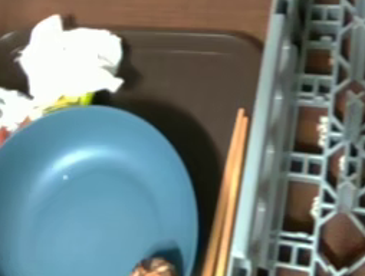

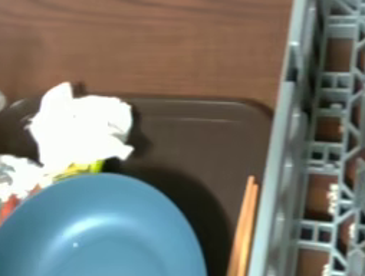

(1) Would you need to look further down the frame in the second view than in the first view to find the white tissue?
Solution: yes
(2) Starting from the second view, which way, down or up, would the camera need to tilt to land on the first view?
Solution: down
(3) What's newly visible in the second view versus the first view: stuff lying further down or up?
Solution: up
